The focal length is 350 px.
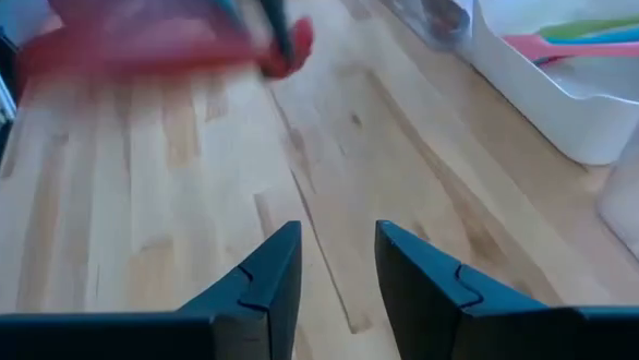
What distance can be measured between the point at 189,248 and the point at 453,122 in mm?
283

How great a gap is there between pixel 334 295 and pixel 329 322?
21 mm

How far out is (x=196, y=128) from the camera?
1.392 ft

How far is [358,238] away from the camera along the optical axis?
0.305 meters

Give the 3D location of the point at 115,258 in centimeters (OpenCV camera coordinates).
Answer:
(-20.0, 7.6, 34.2)

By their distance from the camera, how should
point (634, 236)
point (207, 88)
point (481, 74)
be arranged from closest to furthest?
point (634, 236) < point (481, 74) < point (207, 88)

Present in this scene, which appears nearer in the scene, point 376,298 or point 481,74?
point 376,298

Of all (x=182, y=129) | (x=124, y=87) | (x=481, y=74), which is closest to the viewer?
(x=481, y=74)

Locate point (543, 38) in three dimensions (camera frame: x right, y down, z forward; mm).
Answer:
(216, -136, 344)

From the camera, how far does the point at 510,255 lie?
273mm

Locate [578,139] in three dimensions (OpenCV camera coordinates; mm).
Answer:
(206, -33, 286)

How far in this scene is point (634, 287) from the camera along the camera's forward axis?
0.807 ft

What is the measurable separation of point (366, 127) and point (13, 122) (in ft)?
1.727

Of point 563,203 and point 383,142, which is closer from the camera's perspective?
point 563,203

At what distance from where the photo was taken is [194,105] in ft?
1.475

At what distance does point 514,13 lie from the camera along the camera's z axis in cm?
37.4

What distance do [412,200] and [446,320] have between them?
25.8cm

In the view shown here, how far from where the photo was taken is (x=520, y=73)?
1.040ft

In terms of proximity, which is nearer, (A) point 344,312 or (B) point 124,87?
(A) point 344,312

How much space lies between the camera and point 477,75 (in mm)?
383

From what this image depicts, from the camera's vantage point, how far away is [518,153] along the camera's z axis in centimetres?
32.1

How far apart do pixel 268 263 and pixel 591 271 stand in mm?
278

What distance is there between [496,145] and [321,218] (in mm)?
175
